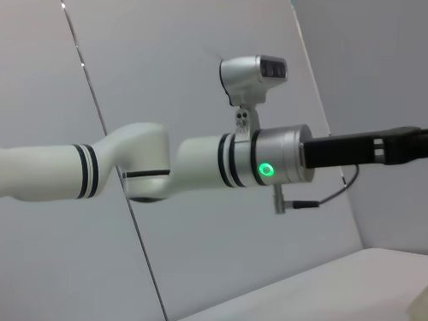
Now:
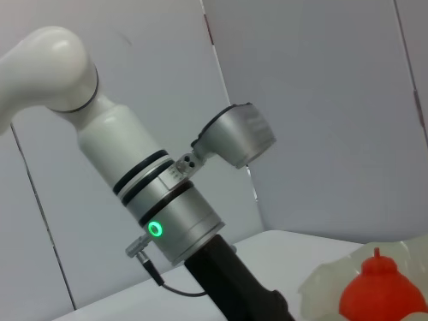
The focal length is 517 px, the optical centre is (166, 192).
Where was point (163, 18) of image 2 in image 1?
[254, 34]
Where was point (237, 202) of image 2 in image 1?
[332, 218]
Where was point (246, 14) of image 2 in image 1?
[341, 25]
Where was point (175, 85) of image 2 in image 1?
[266, 99]
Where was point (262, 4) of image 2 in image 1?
[358, 13]
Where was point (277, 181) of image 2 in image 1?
[377, 196]
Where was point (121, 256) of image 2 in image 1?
[213, 272]
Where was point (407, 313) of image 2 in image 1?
out of view
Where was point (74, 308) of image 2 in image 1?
out of view
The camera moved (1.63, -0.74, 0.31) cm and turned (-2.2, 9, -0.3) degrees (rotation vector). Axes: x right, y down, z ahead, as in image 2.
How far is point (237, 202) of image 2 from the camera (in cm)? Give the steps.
Same point in image 1: (332, 218)
Lens distortion: small
Without the rotation = (332, 218) rotated by (2.2, -9, 0.3) degrees = (246, 198)
Parallax in x = 246 − 237 = 9 px, too small to triangulate
Depth by eye ≈ 102.7 cm
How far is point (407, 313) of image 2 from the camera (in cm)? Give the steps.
Same point in image 1: out of view, so can't triangulate
Depth by eye ≈ 49.3 cm
